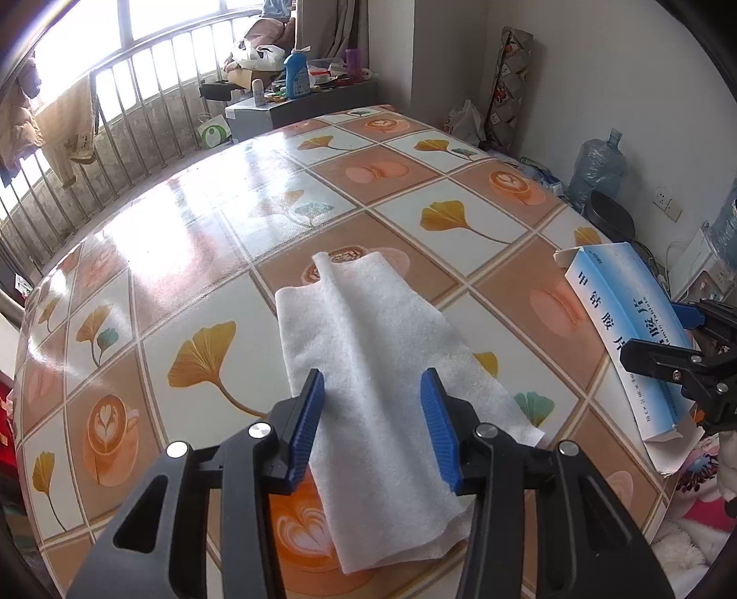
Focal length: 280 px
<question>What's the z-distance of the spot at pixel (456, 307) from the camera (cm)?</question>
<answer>15.8</answer>
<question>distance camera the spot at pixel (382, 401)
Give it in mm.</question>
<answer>123</answer>
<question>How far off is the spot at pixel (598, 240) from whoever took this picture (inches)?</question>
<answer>7.8</answer>
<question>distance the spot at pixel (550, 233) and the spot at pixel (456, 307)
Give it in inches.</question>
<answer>5.1</answer>
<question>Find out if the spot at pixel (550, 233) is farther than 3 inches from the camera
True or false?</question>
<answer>true</answer>
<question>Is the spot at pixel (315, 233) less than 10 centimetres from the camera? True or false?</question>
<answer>false</answer>
